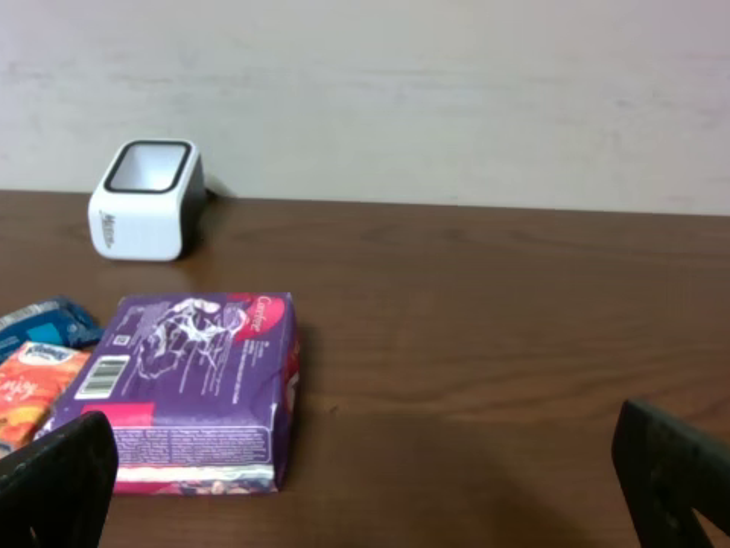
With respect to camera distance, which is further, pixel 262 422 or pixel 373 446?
pixel 373 446

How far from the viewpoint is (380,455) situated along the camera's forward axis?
0.955ft

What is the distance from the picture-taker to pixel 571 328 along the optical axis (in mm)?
404

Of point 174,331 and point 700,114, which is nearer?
point 174,331

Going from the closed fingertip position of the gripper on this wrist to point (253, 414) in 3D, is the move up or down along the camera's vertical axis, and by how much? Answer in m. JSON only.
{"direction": "down", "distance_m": 0.036}

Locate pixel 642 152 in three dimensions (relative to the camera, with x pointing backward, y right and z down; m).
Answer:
(-0.569, 0.319, -0.139)

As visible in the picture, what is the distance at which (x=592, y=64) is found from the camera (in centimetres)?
52.1

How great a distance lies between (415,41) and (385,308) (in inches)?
11.37

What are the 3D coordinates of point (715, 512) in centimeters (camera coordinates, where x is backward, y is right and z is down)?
(-7.3, 5.2, 3.5)

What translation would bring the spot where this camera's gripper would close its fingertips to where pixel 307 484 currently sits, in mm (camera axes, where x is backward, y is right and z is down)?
(-179, -30, 83)

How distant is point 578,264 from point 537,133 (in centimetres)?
16.4

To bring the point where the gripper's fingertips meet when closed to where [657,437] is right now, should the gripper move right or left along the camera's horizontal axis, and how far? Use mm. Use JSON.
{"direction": "right", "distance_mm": 53}

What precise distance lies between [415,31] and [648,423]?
0.503 metres

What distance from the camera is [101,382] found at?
25.7 centimetres

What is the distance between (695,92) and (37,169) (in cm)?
76.7

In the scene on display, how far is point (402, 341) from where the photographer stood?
0.383 m

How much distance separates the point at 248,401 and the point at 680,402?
0.940 feet

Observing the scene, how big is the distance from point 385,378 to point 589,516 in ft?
0.478

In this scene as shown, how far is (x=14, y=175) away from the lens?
23.70 inches

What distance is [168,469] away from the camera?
0.250 meters

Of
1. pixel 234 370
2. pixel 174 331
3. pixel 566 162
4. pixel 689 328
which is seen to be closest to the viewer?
pixel 234 370

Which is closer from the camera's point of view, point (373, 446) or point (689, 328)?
point (373, 446)

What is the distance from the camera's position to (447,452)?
0.295 metres

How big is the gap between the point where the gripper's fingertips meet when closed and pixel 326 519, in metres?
0.187

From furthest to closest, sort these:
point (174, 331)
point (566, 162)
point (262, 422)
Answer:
point (566, 162), point (174, 331), point (262, 422)

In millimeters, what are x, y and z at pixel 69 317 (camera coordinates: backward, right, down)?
(-352, -215, 32)

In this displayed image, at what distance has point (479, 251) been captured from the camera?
510mm
